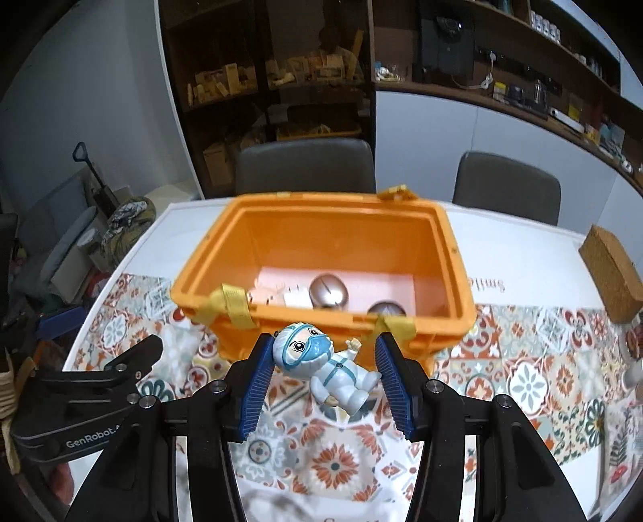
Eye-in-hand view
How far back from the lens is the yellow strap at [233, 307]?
7.8 in.
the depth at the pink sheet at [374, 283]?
15.1 in.
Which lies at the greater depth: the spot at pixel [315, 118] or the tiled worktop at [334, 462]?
The spot at pixel [315, 118].
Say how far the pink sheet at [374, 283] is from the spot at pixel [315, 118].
43.8 in.
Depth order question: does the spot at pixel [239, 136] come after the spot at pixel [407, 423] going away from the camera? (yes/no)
Yes.
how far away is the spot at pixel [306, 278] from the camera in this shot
15.8 in.
